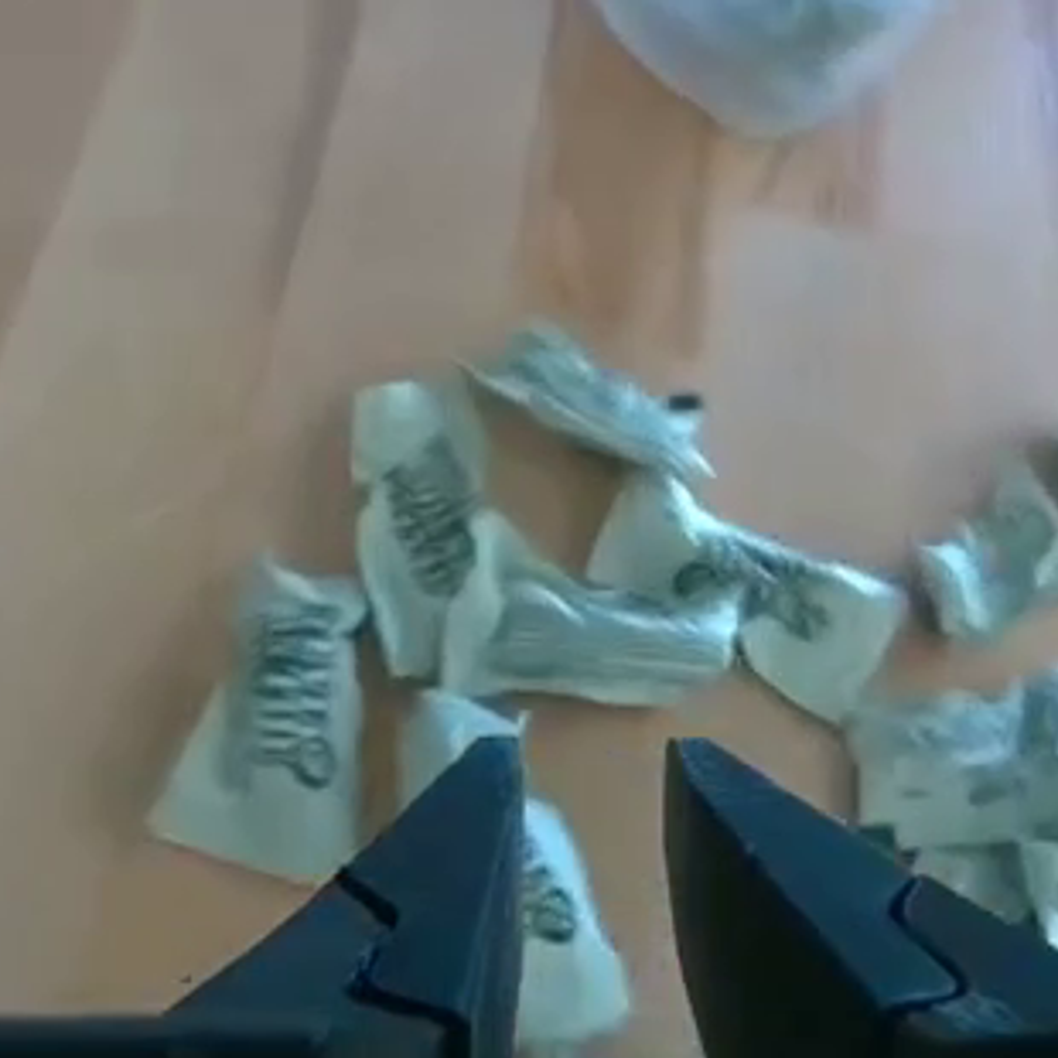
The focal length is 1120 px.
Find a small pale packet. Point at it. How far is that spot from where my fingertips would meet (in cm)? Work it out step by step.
Where the fingertips would meet: at (618, 798), depth ≈ 10.9 cm
Small pale packet: at (257, 803), depth ≈ 17.4 cm
Ahead = object depth - fingertip depth = 17.4 - 10.9 = 6.5 cm
Right of the fingertips ≈ -5.0 cm
Down from the fingertips ≈ 1.2 cm
Total distance = √(ahead² + right² + down²) = √(6.5² + (-5.0)² + 1.2²) = 8.3 cm
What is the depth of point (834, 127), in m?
0.275
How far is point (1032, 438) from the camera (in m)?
0.249
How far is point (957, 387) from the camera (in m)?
0.249
